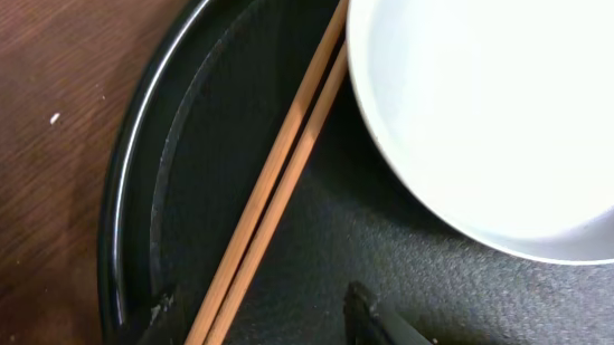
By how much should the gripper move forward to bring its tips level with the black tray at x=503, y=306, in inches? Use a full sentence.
Moving straight along its axis, the tool tip reaches the level of the black tray at x=503, y=306 after 2.0in.
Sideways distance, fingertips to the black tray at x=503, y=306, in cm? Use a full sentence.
The horizontal offset in the image from the tool tip to the black tray at x=503, y=306 is 11.0cm to the right.
